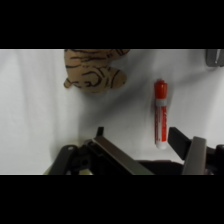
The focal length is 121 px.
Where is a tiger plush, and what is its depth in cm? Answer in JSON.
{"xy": [95, 72], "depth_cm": 13.1}
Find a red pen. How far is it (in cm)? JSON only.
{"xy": [160, 115], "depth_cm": 21.2}
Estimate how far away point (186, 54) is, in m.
0.194
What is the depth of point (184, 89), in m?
0.209
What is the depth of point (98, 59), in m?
0.163
